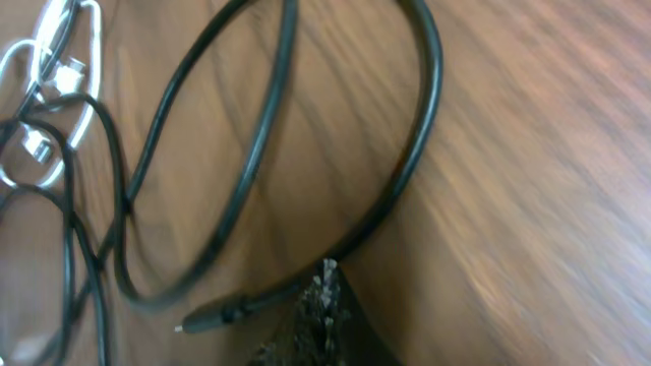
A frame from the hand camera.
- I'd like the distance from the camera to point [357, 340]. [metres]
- 0.058 m.
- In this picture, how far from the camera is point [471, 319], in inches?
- 3.3 in.
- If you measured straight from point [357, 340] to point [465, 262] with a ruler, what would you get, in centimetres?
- 4.2 cm.
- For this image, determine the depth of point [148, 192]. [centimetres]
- 16.5 cm.
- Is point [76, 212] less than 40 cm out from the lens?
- Yes.
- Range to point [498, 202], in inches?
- 3.3 in.
